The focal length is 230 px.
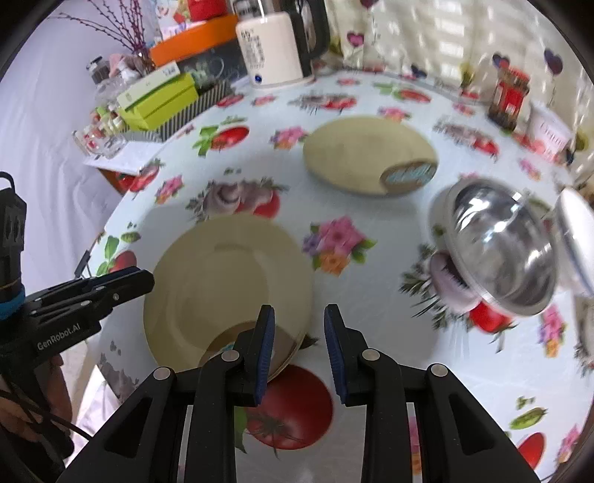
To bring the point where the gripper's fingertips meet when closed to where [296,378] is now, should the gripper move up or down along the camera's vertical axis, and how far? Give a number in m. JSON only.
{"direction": "down", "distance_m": 0.051}

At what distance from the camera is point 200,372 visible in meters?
0.07

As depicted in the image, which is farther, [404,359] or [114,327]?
[114,327]

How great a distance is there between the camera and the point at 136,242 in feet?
0.79

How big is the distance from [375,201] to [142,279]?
0.21m

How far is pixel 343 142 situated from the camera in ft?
0.81

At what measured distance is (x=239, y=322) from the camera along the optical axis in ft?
0.54

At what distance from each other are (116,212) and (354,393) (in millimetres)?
407

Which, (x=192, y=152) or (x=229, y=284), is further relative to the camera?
(x=192, y=152)

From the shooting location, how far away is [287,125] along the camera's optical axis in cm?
29.9

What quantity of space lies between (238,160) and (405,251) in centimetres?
22.7

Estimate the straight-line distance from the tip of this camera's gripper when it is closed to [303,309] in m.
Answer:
0.02

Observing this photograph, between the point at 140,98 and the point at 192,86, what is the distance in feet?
0.41

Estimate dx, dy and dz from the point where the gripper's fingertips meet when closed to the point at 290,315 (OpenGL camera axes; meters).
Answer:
(-0.005, -0.006, -0.022)

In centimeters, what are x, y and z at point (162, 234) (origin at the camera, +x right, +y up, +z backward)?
(-15.9, 2.2, -23.7)

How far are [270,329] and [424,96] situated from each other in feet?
1.56

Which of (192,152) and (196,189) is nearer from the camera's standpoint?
(196,189)

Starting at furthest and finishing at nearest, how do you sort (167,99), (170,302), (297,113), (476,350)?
(167,99), (297,113), (170,302), (476,350)

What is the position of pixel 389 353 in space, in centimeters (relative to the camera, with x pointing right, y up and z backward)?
(6.5, -7.0, -13.9)

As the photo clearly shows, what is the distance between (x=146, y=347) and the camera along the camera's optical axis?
0.17 meters

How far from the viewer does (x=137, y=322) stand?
186mm

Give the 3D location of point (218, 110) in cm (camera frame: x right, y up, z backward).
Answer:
(-15.9, 29.0, -38.4)

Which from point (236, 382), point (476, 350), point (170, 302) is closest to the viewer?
point (236, 382)

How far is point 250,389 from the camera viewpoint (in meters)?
0.07

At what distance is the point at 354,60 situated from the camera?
1.349 feet

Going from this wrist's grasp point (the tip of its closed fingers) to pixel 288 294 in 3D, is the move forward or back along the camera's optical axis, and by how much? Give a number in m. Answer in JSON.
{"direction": "forward", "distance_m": 0.031}

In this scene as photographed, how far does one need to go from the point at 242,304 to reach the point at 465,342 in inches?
6.98
